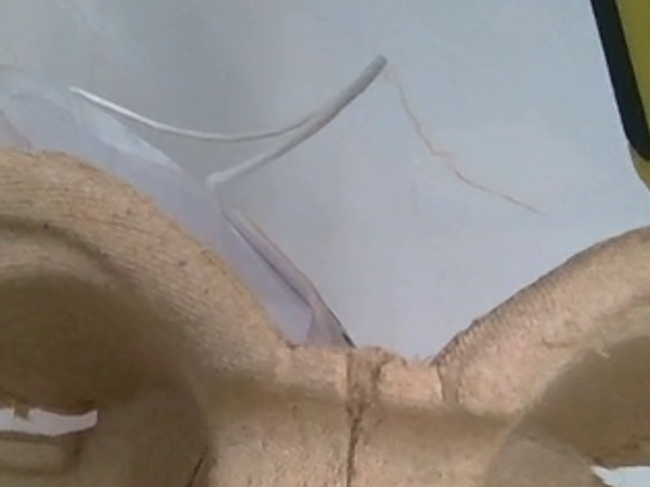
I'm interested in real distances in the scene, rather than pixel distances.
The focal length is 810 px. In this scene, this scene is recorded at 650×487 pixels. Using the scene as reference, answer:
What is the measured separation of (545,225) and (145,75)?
340 mm

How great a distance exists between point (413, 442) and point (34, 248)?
0.137 feet

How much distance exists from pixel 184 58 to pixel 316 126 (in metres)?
0.140

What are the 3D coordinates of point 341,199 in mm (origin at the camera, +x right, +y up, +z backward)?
(11, 28, -545)

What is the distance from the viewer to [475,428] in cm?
7.6

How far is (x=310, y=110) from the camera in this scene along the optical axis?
58.7 centimetres

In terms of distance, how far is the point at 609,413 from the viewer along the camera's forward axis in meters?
0.097

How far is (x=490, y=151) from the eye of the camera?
52.7cm

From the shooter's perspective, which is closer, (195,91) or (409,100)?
(409,100)

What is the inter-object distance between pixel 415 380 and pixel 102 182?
0.035 metres

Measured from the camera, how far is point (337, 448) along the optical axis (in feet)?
0.250

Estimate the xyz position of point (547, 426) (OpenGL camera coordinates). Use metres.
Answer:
(0.028, -0.023, -0.099)

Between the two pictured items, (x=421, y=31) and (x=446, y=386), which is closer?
(x=446, y=386)

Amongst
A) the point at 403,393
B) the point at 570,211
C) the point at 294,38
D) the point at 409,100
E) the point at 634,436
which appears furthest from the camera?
the point at 294,38

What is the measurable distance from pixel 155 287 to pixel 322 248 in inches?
17.98

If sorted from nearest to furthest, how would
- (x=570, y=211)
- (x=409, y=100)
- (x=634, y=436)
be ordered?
1. (x=634, y=436)
2. (x=570, y=211)
3. (x=409, y=100)

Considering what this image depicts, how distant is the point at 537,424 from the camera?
0.099 metres

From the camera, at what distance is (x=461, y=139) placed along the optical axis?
538mm

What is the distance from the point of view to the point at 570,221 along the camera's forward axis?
19.26 inches

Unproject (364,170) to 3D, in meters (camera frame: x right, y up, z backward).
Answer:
(0.026, 0.048, -0.550)

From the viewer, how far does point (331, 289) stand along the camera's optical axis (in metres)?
0.517

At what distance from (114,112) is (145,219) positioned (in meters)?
0.597

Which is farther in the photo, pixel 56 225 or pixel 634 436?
pixel 634 436
